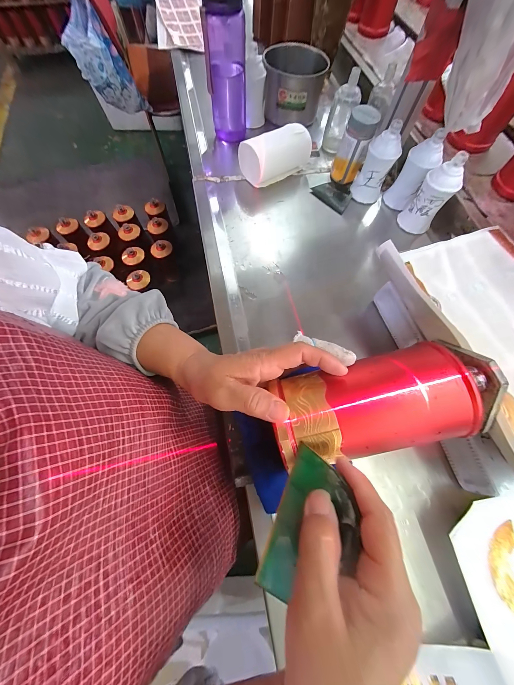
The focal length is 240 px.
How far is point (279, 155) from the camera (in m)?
0.442
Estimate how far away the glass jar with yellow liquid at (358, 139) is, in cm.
44.9
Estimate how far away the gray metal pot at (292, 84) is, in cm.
53.6
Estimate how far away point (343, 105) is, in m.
0.466
